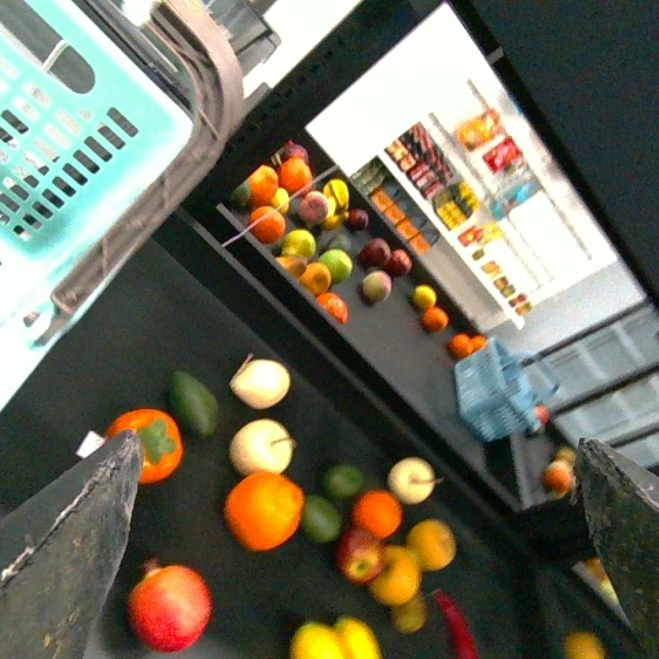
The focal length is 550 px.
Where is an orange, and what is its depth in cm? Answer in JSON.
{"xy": [262, 507], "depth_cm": 67.4}
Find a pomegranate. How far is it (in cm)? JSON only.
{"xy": [168, 604], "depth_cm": 52.0}
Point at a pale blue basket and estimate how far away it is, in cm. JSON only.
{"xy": [497, 401], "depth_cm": 154.6}
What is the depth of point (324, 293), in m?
1.212
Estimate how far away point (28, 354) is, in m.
0.217
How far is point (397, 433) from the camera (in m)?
1.072
